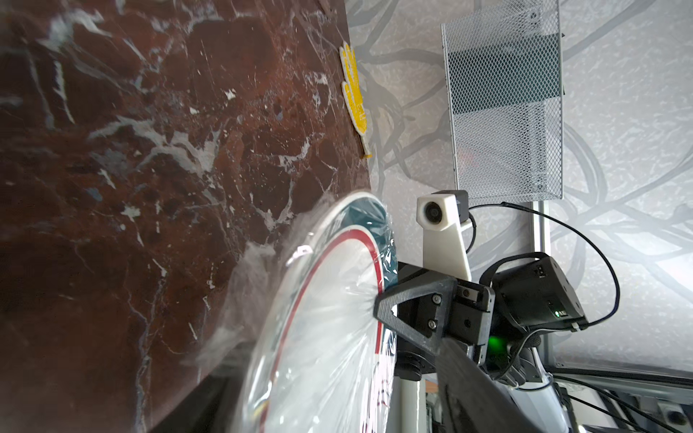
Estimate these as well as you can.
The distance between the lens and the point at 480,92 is 48 centimeters.
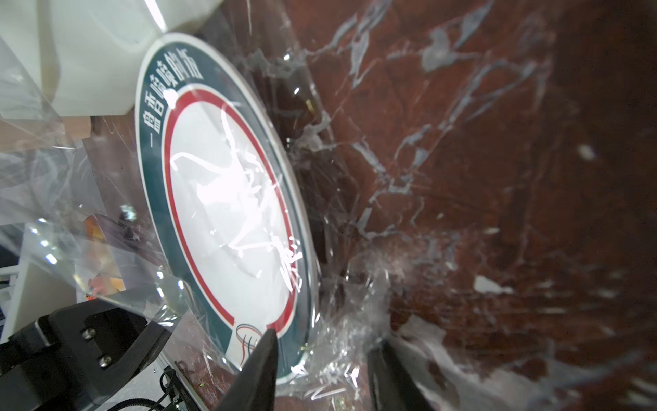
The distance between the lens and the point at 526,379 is 6 centimeters.
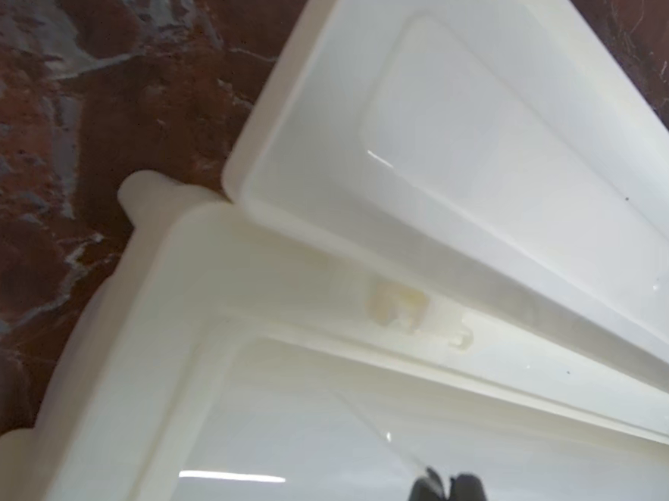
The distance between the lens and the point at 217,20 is 16 centimeters.
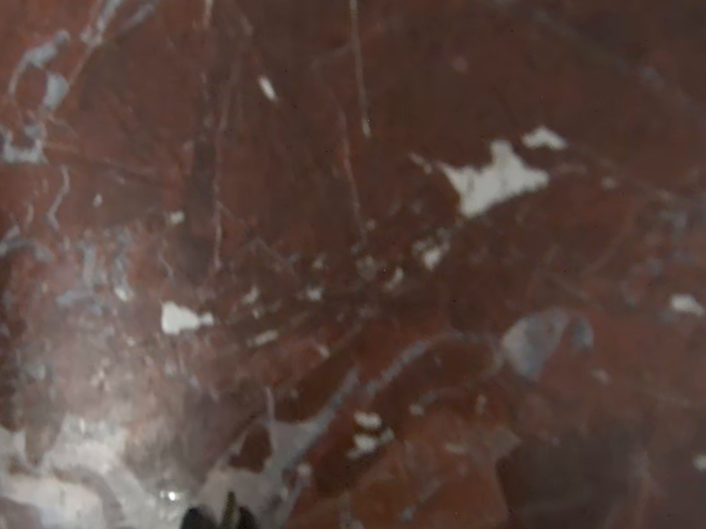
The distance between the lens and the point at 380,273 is 9 centimeters.
